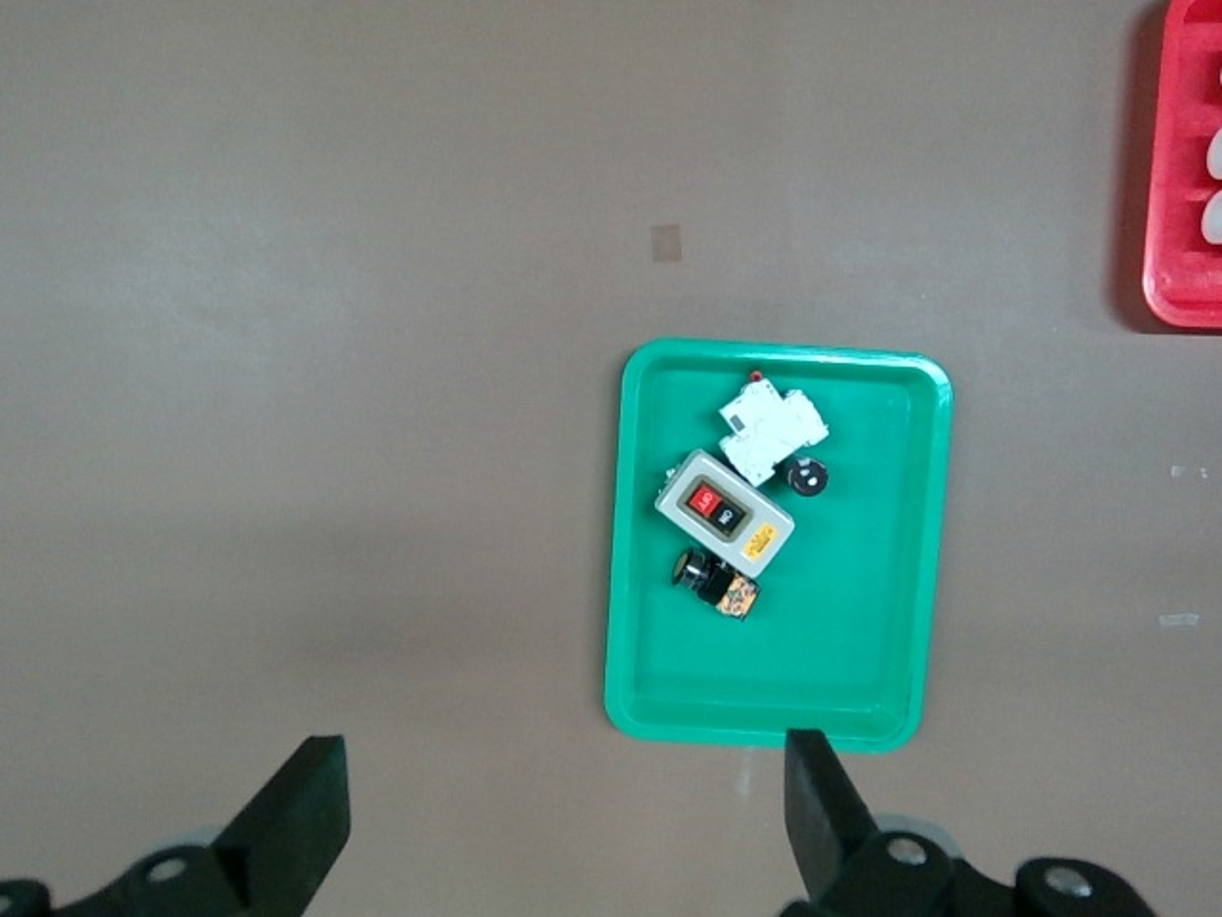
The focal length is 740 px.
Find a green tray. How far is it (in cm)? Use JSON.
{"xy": [829, 654], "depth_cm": 63.3}
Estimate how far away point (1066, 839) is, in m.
0.648
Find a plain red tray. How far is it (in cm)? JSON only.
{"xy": [1180, 277], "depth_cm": 59.2}
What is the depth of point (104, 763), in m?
0.661
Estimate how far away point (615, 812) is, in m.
0.655
